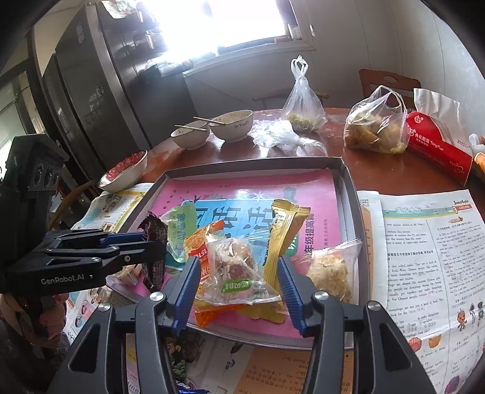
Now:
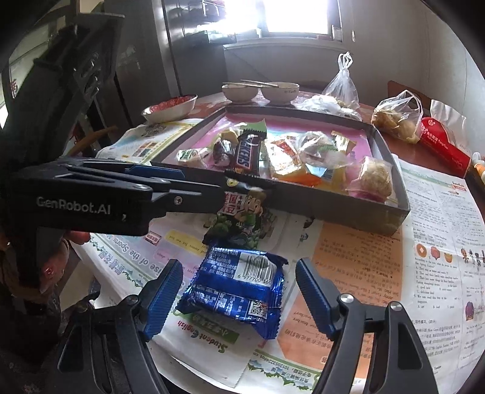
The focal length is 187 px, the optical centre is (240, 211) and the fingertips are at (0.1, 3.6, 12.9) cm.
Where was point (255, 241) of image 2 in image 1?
[181, 369]
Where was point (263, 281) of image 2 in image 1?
out of view
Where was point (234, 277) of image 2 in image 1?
out of view
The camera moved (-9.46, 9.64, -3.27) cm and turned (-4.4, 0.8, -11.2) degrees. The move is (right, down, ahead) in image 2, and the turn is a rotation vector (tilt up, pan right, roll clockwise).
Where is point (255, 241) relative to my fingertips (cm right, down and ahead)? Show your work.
Same point in image 1: (181, 369)
Lens distortion: too large to triangulate
Depth by eye ≈ 16.0 cm
Right of the camera = (x − centre x) × depth / focal length = (255 − 240) × 16.0 / 187 = 1.3 cm
Down from the camera = (y − centre y) × depth / focal length = (241 − 211) × 16.0 / 187 = 2.6 cm
From the fingertips = (right, down, depth) − fingertips = (1.3, 2.6, 16.0) − (0.1, 3.6, 12.9) = (1.2, -1.0, 3.1) cm
Between the fingers? no
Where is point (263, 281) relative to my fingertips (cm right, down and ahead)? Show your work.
Same point in image 1: out of view, so can't triangulate
Depth by eye ≈ 11.8 cm
Right of the camera ≈ 1.5 cm
Down from the camera ≈ 4.6 cm
From the fingertips = (right, down, depth) − fingertips = (1.5, 4.6, 11.8) − (0.1, 3.6, 12.9) = (1.4, 1.0, -1.1) cm
Between the fingers? yes
